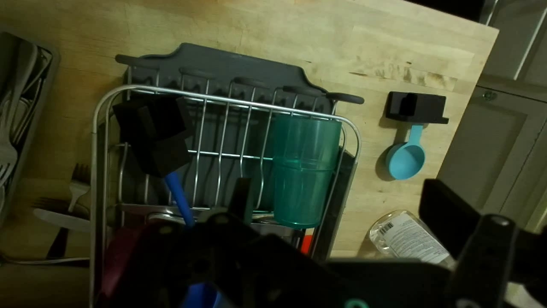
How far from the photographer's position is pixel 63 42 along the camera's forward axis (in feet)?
1.283

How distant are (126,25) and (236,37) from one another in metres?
0.141

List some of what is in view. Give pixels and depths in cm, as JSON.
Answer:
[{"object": "black-ended blue utensil", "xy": [180, 198], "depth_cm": 39.3}, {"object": "teal-green plastic cup", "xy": [306, 171], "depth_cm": 38.2}]

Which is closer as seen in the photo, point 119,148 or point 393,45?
point 119,148

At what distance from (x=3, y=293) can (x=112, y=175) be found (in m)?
0.298

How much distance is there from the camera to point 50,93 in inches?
16.05

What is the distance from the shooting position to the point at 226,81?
16.80 inches

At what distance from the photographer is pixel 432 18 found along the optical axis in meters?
0.497

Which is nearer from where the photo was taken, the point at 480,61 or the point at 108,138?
the point at 108,138

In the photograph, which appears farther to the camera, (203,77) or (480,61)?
(480,61)

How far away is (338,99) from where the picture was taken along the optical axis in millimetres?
466

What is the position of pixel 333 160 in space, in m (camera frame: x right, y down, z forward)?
(0.072, 0.007, 0.392)

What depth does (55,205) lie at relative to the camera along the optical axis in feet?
1.524

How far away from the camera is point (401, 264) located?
9.5 centimetres

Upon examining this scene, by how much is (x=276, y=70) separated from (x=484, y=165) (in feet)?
2.900

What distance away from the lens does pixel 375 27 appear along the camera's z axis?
480 mm

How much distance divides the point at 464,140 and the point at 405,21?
76.3cm

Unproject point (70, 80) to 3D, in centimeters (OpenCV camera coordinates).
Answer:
(-26.7, -9.7, 40.8)
